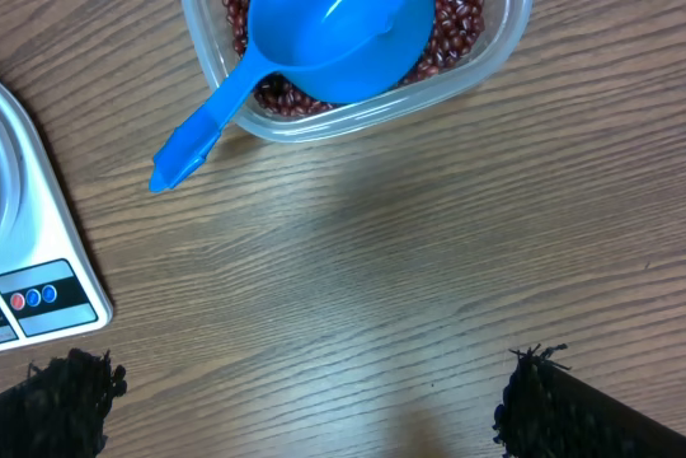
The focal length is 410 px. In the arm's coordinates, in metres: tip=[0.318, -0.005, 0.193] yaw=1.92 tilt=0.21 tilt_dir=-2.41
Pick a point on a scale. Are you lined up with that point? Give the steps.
Scale: pixel (29, 299)
Where the gripper would land: (336, 210)
Error right in the image ≈ -0.232 m
Error up in the image ≈ -0.072 m
Image right, in the arm's axes = (cos(yaw), sin(yaw)) = (cos(1.92), sin(1.92)) = (-0.342, 0.940)
Image up, in the arm's axes = (-sin(yaw), cos(yaw)) = (-0.940, -0.342)
Move = error right × image right + error up × image up = -0.232 × (-0.342, 0.940) + (-0.072) × (-0.940, -0.342) = (0.147, -0.193) m
New position = tip + move = (0.318, -0.005) + (0.147, -0.193) = (0.465, -0.198) m
Length of the move = √(0.147² + (-0.193)²) = 0.243 m
Lined up (within 0.02 m)? 0.243 ≥ 0.02, so no
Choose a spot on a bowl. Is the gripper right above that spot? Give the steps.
Bowl: pixel (503, 23)
Where the gripper would land: (336, 210)
Error right in the image ≈ 0.077 m
Error up in the image ≈ 0.104 m
Image right, in the arm's axes = (cos(yaw), sin(yaw)) = (cos(1.92), sin(1.92)) = (-0.342, 0.940)
Image up, in the arm's axes = (-sin(yaw), cos(yaw)) = (-0.940, -0.342)
Move = error right × image right + error up × image up = 0.077 × (-0.342, 0.940) + 0.104 × (-0.940, -0.342) = (-0.124, 0.037) m
New position = tip + move = (0.318, -0.005) + (-0.124, 0.037) = (0.194, 0.032) m
Length of the move = √((-0.124)² + 0.037²) = 0.129 m
Lined up (within 0.02 m)? 0.129 ≥ 0.02, so no
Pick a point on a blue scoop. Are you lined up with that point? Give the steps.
Blue scoop: pixel (351, 51)
Where the gripper would land: (336, 210)
Error right in the image ≈ 0.006 m
Error up in the image ≈ 0.087 m
Image right, in the arm's axes = (cos(yaw), sin(yaw)) = (cos(1.92), sin(1.92)) = (-0.342, 0.940)
Image up, in the arm's axes = (-sin(yaw), cos(yaw)) = (-0.940, -0.342)
Move = error right × image right + error up × image up = 0.006 × (-0.342, 0.940) + 0.087 × (-0.940, -0.342) = (-0.084, -0.024) m
New position = tip + move = (0.318, -0.005) + (-0.084, -0.024) = (0.234, -0.029) m
Length of the move = √((-0.084)² + (-0.024)²) = 0.087 m
Lined up (within 0.02 m)? 0.087 ≥ 0.02, so no
